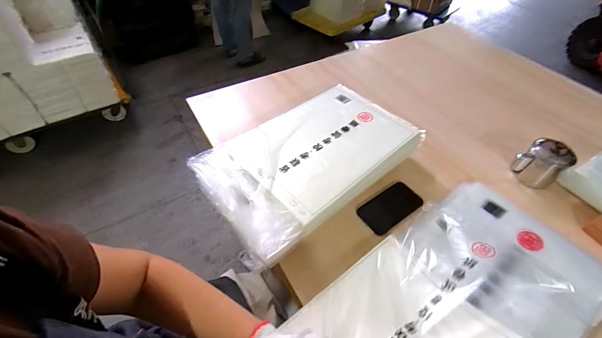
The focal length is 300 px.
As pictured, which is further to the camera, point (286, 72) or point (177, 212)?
point (177, 212)

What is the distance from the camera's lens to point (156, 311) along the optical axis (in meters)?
0.386

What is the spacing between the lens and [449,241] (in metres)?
0.573

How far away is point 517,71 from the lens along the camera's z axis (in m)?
0.931

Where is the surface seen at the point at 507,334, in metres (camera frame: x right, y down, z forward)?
(0.322, 0.259, 0.460)

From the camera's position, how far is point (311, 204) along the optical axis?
56.0cm

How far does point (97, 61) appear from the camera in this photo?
160.9 cm

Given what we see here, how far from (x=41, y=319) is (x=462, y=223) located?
2.136 ft

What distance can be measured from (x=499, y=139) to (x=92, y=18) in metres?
2.508

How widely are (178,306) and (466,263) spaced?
1.551ft

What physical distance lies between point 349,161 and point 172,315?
1.375ft

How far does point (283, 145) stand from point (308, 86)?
0.431m

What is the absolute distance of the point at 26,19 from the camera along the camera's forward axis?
5.592ft

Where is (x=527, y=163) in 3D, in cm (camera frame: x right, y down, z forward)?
(54.4, -1.3, 70.8)

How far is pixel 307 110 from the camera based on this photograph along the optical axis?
29.80 inches

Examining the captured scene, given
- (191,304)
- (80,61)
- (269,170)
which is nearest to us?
(191,304)

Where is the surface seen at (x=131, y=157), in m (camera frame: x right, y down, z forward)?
(-1.139, -0.078, 1.984)

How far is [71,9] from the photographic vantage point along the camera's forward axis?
1750mm

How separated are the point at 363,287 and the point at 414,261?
0.399ft

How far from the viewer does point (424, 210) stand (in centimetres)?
64.6

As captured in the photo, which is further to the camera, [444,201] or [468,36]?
[468,36]

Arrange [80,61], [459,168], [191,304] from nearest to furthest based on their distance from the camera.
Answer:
[191,304], [459,168], [80,61]

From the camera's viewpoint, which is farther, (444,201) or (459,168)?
(459,168)
